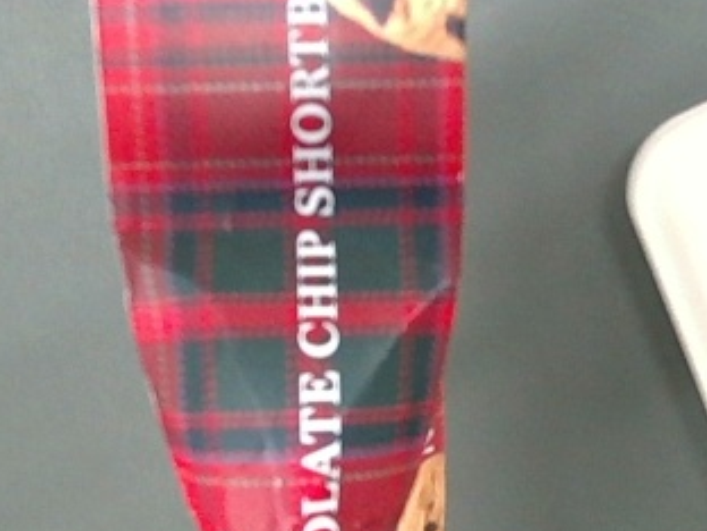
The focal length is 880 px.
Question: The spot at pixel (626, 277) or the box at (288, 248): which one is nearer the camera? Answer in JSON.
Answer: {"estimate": "box at (288, 248)"}

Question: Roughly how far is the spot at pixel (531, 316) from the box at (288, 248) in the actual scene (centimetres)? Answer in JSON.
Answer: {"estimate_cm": 30}

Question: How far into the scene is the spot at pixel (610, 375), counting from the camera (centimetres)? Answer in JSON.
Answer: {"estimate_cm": 39}

